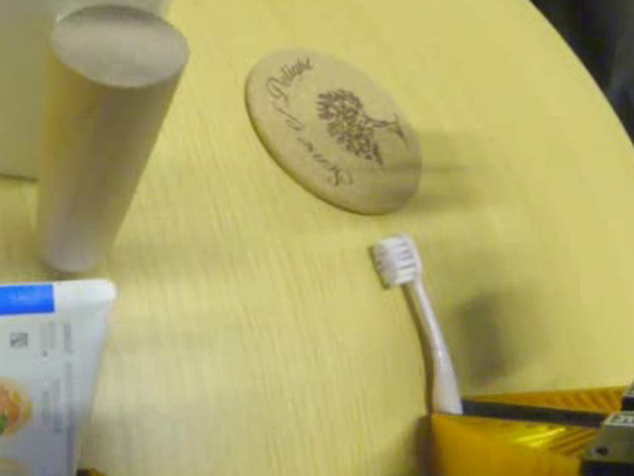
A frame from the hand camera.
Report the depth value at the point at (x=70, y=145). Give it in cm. ~10.1 cm
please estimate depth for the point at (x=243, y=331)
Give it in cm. ~19.5 cm
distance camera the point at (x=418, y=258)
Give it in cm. ~25.2 cm
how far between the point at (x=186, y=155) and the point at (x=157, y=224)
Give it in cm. ~3.9 cm
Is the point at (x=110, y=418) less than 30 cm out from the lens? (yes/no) yes
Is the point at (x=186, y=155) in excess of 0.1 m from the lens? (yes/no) yes
